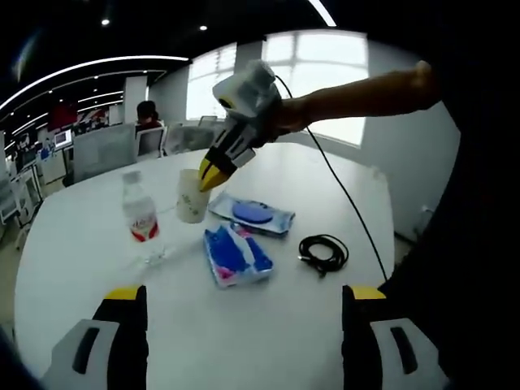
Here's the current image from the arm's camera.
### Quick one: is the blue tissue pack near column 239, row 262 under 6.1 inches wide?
Yes

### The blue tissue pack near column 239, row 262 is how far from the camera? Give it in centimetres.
28.1 centimetres

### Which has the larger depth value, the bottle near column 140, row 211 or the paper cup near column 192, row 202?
The paper cup

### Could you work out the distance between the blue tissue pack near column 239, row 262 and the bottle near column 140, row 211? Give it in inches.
7.1 inches

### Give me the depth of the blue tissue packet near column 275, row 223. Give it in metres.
0.418 metres

